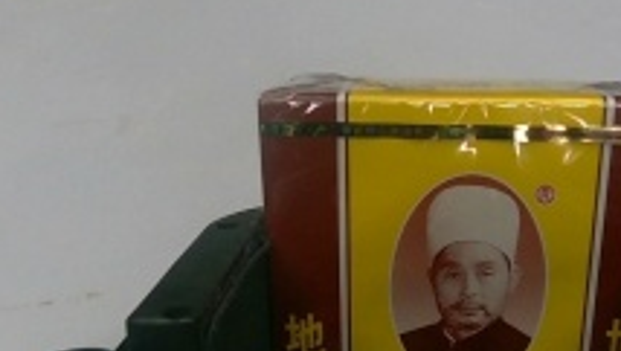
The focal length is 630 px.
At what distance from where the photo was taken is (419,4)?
10.27 inches

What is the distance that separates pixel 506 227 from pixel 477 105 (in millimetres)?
17

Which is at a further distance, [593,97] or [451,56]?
[451,56]

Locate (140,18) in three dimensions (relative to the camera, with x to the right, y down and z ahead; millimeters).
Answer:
(-69, -64, 279)

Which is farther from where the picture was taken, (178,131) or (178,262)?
(178,131)

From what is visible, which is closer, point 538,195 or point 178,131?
point 538,195

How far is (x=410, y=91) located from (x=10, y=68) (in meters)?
0.231

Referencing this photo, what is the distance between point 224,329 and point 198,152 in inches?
6.39

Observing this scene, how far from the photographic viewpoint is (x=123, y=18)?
0.280m

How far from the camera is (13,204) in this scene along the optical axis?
22.9cm

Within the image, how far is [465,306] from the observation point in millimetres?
85

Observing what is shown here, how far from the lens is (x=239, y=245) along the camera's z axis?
8.6 centimetres

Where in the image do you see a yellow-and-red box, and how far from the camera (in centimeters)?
(474,317), 8.5 centimeters

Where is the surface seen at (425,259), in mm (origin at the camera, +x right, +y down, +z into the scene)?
(16, 11, 84)

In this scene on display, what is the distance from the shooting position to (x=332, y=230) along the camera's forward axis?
0.085 metres

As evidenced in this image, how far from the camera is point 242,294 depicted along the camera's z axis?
0.079 m

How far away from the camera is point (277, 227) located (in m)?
0.087
